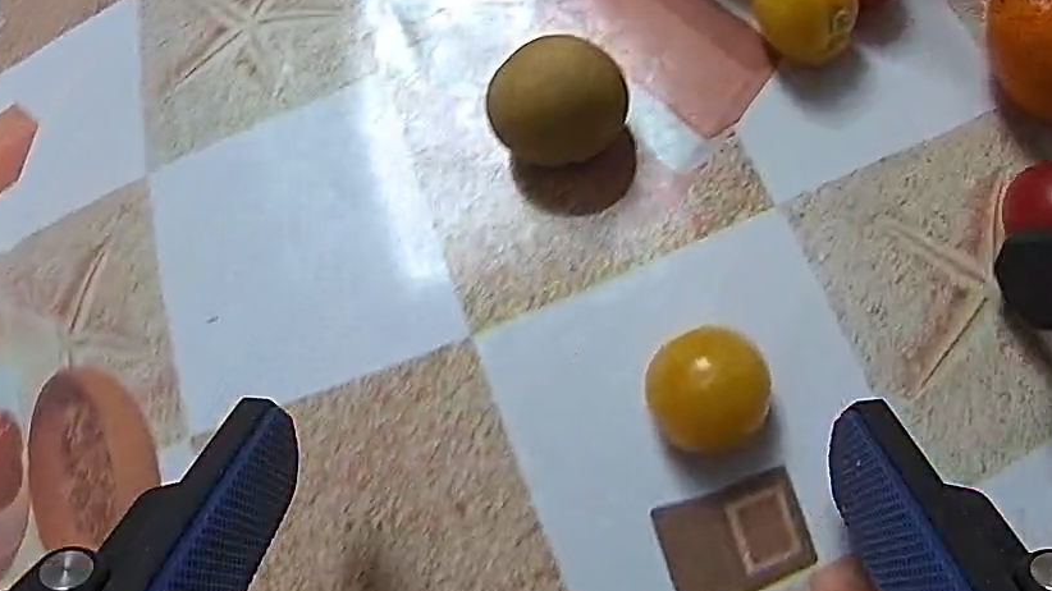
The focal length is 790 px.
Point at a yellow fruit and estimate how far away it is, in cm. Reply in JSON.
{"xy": [806, 4], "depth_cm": 14.7}
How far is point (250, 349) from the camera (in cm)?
15.1
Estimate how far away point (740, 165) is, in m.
0.15
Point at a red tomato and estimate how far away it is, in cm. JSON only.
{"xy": [1048, 195], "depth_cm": 12.4}
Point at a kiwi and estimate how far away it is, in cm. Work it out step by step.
Pixel: (557, 102)
Endpoints: (510, 150), (606, 54)
Size in the image = sqrt((606 - 510)**2 + (150 - 54)**2) = 136 px
True size ~ 2.5 cm
Distance from the camera = focal length * true size / size in the image = 790 * 2.5 / 136 = 14.5 cm
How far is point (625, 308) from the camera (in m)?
0.14
